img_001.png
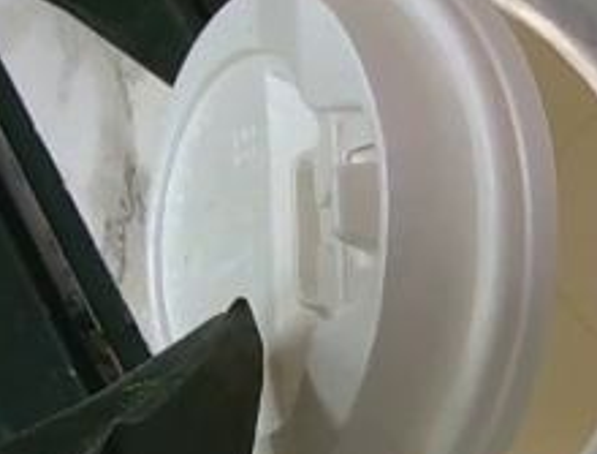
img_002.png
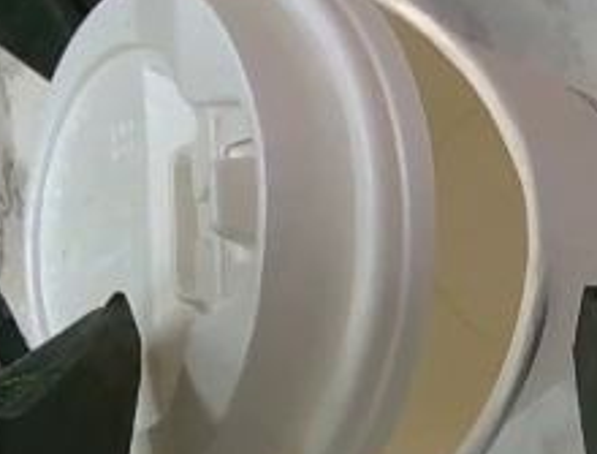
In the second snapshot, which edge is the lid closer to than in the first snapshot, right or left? left
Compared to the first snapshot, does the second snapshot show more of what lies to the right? yes
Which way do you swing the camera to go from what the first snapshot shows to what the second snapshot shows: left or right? right
